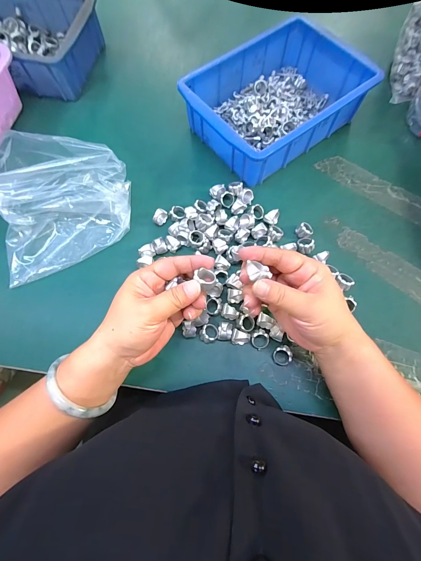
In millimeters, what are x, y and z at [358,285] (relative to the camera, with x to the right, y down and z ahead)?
(191, 6, 346)

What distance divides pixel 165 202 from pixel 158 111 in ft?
0.603

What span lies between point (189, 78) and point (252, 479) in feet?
1.522

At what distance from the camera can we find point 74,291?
371mm

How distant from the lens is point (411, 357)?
31.9 centimetres

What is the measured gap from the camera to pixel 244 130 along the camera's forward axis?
0.413m

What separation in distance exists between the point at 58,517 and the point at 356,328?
0.261m

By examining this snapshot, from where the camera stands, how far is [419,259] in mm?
356

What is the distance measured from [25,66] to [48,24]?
16.3cm

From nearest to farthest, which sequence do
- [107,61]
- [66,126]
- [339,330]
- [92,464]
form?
[92,464] < [339,330] < [66,126] < [107,61]

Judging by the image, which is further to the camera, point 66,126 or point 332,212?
point 66,126

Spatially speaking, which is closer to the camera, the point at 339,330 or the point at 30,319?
the point at 339,330

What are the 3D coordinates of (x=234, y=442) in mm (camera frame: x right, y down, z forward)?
(17, 115, 189)

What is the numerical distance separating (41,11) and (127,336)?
2.099ft

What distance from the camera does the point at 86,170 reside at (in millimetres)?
325

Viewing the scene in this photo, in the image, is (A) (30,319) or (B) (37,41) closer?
(A) (30,319)

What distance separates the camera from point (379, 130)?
432 mm

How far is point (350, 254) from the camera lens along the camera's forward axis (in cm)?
36.1

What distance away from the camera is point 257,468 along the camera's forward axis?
0.556 feet

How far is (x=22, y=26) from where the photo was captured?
1.587 ft

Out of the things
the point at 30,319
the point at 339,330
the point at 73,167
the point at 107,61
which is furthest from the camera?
the point at 107,61

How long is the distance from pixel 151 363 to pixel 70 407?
10.3 cm

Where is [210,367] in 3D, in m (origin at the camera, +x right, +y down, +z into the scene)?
(0.000, 0.104, 0.319)
